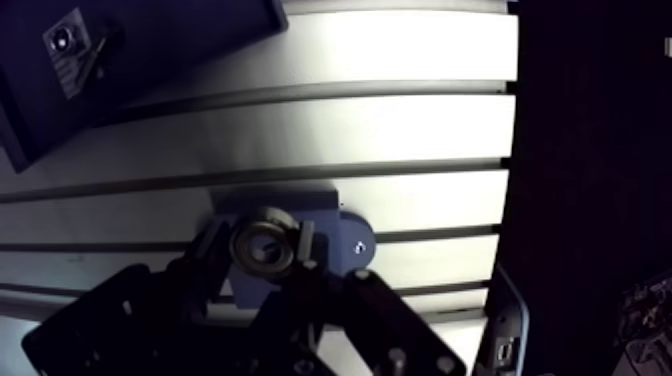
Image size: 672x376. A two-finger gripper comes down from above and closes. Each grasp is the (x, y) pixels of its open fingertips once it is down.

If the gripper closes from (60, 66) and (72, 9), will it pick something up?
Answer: Yes

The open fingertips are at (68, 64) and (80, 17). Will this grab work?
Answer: Yes

